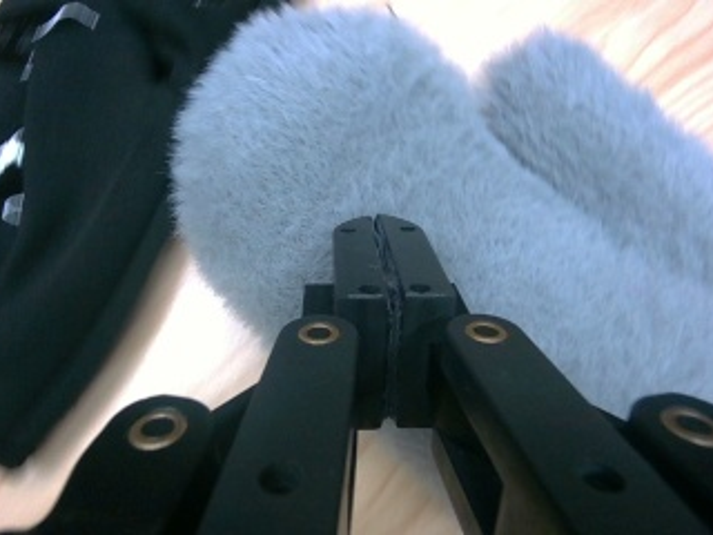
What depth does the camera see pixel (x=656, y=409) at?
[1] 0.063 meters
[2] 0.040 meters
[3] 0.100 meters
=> [1] 0.063 meters
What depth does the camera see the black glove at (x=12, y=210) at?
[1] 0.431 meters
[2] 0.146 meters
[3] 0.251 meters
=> [2] 0.146 meters
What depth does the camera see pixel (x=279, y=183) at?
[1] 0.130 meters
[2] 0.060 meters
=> [1] 0.130 meters
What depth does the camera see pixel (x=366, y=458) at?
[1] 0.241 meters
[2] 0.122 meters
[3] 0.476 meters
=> [2] 0.122 meters
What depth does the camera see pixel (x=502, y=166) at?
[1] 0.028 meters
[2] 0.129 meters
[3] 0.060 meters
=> [2] 0.129 meters
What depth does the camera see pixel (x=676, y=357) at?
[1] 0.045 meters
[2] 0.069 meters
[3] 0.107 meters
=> [3] 0.107 meters
